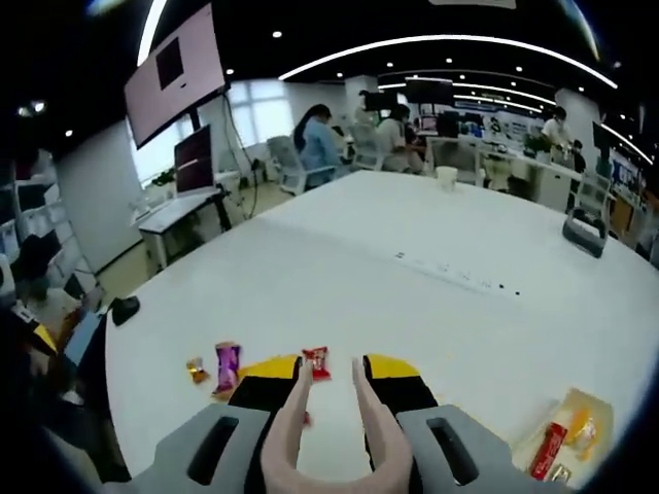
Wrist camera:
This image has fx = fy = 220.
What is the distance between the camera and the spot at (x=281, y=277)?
About 38.8 cm.

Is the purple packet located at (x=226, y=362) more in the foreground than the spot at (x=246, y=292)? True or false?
true

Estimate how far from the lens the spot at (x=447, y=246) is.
The camera is 39.7 cm from the spot at (x=447, y=246).

